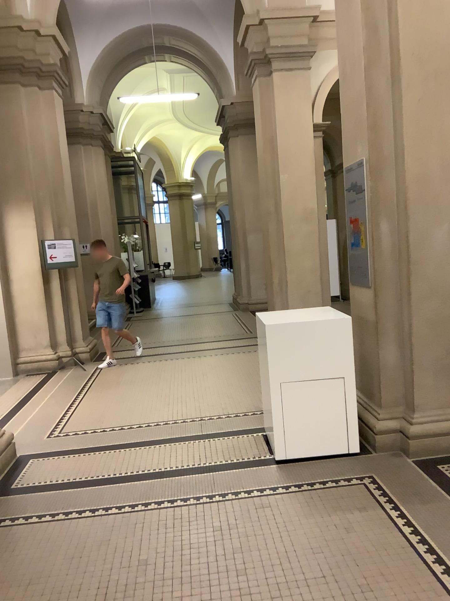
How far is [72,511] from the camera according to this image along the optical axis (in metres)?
3.06

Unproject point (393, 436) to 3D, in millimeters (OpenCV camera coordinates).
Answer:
(1185, 973, 3535)

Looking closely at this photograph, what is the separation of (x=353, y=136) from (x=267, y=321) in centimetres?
154

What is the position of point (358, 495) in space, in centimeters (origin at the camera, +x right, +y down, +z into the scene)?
(79, 117, 298)

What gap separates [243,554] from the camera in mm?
2514

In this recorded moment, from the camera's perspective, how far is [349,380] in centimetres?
348

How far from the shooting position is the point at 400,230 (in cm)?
343

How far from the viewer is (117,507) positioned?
306cm

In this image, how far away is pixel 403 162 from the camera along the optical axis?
3.39m

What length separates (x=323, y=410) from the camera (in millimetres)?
3506

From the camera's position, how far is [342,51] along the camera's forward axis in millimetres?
3594

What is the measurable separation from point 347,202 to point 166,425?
8.00ft

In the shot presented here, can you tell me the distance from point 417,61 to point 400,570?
3.00 meters

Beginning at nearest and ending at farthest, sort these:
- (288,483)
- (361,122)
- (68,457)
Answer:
(288,483)
(361,122)
(68,457)

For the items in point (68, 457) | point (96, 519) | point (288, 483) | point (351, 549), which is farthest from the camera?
point (68, 457)

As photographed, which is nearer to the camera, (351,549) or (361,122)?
(351,549)

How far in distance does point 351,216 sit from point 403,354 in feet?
3.78

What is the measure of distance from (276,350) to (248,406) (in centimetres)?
151

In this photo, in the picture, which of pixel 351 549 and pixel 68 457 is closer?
pixel 351 549

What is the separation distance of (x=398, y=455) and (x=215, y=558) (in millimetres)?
1593

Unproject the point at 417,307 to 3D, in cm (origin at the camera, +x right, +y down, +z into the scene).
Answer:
(130, 6, 341)

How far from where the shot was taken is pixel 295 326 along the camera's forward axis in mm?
3439

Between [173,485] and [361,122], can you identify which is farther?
[361,122]
